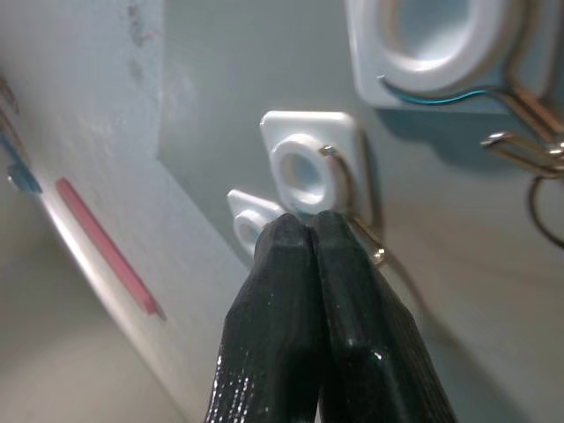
The white hook at pixel column 307, row 172 appears at a camera distance of 117 millimeters.
The surface at column 419, row 94 has a depth from the camera of 72 millimeters.
Relative to the camera, the surface at column 444, row 331 sits at a depth of 113 millimeters.
The scene depth at the surface at column 165, row 371 is 798 millimeters.
